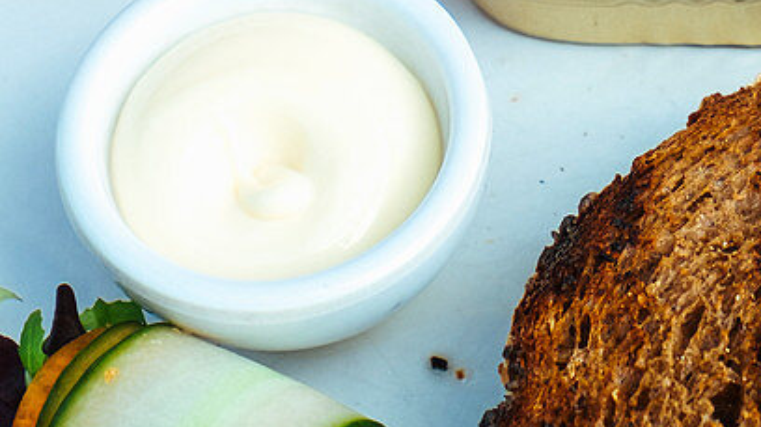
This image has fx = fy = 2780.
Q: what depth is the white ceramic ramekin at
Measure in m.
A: 0.345
